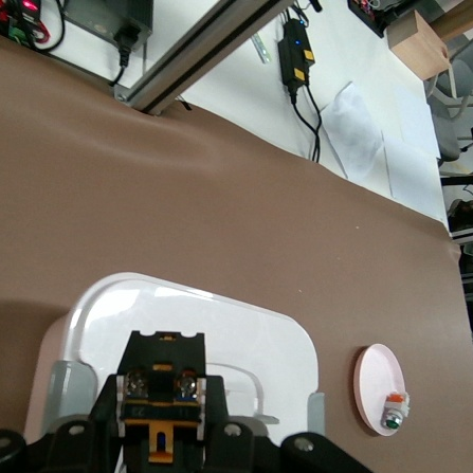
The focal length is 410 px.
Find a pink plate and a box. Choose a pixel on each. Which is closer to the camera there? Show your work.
Pink plate: at (378, 376), depth ≈ 85.0 cm
Box: at (415, 42), depth ≈ 131.5 cm
Compare the depths: 85.0 < 131.5
Closer: pink plate
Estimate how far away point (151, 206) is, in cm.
58.5
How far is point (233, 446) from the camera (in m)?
0.111
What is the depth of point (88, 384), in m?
0.319
